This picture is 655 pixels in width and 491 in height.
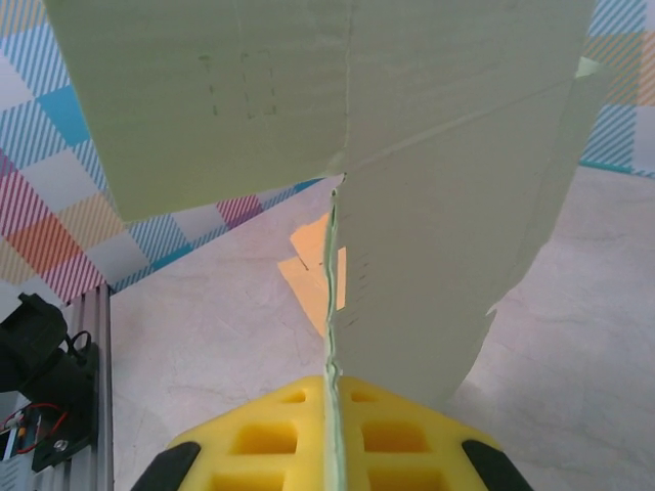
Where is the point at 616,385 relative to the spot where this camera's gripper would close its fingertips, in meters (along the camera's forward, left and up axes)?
(0.221, -0.230, -0.074)

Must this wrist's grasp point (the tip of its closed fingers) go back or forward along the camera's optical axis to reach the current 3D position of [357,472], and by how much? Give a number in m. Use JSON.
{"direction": "back", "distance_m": 0.037}

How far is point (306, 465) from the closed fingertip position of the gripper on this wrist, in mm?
36

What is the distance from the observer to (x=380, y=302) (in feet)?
0.445

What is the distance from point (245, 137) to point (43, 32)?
0.719 m

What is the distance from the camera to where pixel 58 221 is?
0.721 m

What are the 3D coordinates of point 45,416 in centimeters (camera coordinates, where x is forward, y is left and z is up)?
(48.6, 33.9, -20.8)

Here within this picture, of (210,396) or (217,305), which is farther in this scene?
(217,305)

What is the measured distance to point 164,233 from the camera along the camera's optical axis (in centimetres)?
81.7

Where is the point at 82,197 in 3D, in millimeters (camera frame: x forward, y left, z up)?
(724, 436, 89)

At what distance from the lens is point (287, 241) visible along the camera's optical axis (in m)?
0.683

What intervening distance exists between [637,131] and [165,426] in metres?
0.679

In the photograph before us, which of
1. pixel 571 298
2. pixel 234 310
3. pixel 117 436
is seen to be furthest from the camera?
pixel 234 310

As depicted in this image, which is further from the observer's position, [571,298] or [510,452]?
[571,298]

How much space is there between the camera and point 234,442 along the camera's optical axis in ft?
0.213

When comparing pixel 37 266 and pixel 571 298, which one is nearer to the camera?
pixel 571 298

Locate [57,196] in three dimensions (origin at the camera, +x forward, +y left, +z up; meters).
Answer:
(0.705, 0.469, 0.089)

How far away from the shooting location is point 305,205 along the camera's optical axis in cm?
77.7

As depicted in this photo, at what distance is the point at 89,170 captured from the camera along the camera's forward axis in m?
0.713

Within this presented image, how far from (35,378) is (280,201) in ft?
1.800

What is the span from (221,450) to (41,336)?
50.5cm

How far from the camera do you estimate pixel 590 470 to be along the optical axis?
0.274 m

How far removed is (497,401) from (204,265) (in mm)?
530

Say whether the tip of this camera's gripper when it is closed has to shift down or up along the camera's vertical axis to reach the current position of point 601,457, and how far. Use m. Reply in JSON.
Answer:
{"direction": "down", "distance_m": 0.112}

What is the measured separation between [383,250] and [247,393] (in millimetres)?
365

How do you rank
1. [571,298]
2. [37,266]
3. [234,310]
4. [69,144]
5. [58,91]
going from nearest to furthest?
[571,298] → [234,310] → [58,91] → [69,144] → [37,266]

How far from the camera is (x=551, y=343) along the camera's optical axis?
1.188ft
